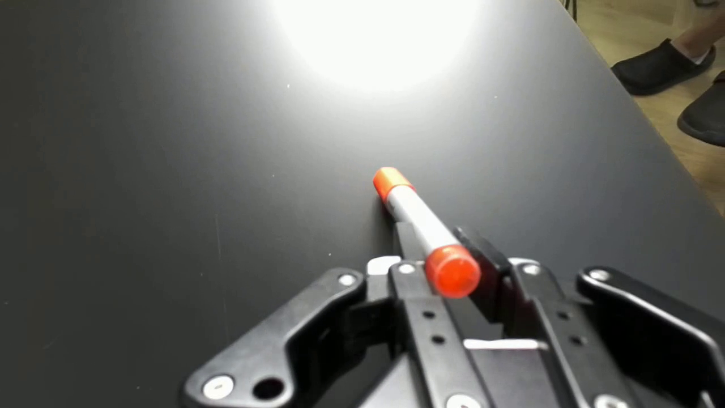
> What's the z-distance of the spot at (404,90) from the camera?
roughly 12.0 in
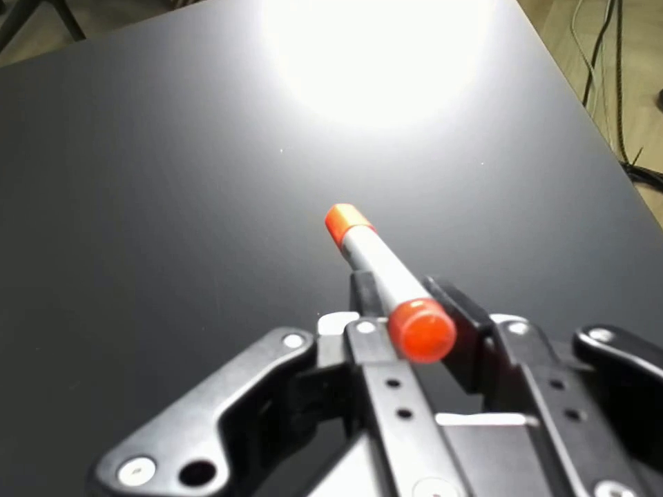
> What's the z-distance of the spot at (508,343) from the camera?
roughly 4.8 in
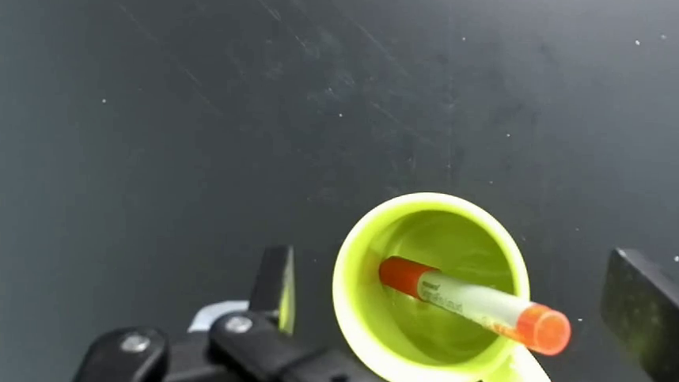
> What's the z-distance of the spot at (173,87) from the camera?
roughly 16.2 in
